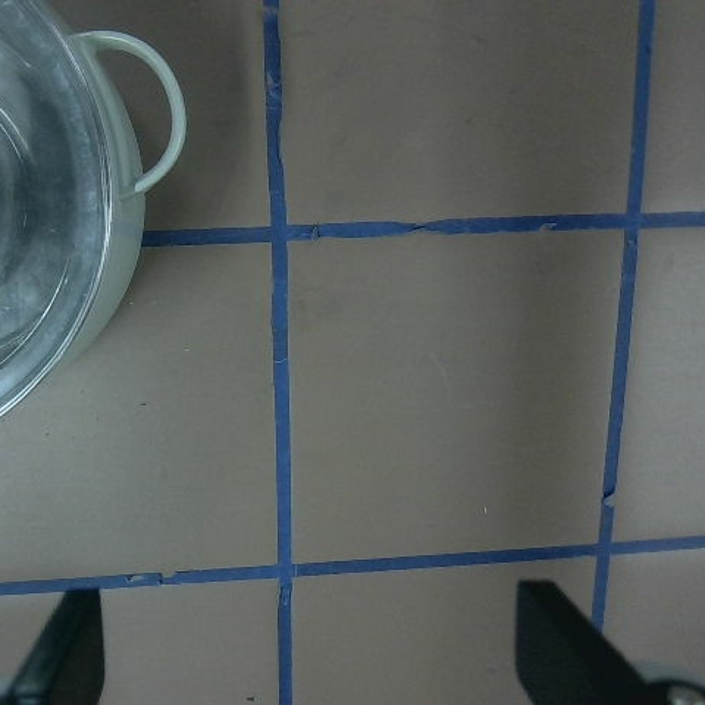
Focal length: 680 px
To center on the pot handle, the arm must translate left.
The gripper, to aim squarely at the pot handle, must move in the image up.
Along where the gripper points, the separation between its tips and the pot handle is 0.167 m.
